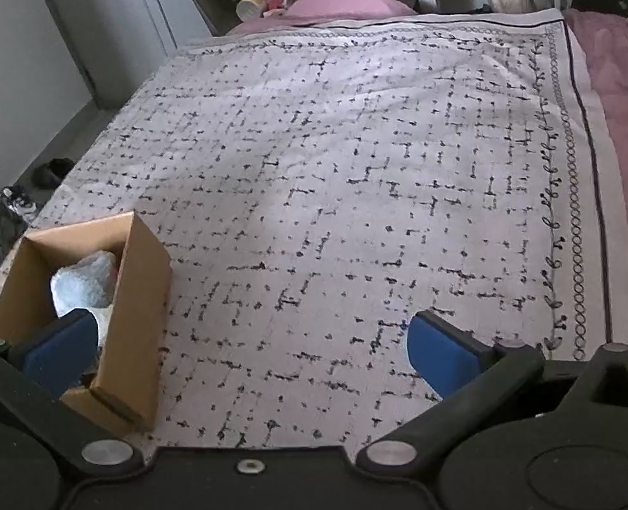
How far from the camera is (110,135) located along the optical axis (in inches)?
28.63

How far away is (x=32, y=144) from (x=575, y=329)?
5.809ft

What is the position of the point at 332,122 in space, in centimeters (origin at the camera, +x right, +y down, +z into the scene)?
(2.6, -17.2, 61.5)

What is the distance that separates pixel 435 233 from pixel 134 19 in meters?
1.48

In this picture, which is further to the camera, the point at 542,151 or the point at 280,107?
the point at 280,107

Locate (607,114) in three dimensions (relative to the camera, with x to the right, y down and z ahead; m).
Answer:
(0.379, -0.162, 0.514)

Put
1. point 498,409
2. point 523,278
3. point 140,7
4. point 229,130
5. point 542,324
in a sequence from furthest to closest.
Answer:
point 140,7 > point 229,130 > point 523,278 > point 542,324 > point 498,409

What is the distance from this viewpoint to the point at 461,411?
71 millimetres

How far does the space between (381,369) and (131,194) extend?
42.2cm

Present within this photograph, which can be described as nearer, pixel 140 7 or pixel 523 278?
pixel 523 278

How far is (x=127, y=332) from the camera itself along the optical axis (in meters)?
0.39

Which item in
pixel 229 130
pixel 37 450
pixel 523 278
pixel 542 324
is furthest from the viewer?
pixel 229 130

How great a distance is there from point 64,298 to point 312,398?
245mm

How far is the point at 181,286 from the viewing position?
499 mm

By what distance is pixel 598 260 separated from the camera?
39.9 cm

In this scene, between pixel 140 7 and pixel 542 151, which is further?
pixel 140 7

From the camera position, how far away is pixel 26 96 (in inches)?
57.58

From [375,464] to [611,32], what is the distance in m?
0.81

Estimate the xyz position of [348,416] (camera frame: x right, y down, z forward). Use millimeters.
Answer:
(29, 124, 357)

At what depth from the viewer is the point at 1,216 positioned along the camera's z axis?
51.83 inches

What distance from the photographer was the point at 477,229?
0.45 meters

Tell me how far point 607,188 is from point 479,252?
173mm

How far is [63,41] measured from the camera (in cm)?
157.3
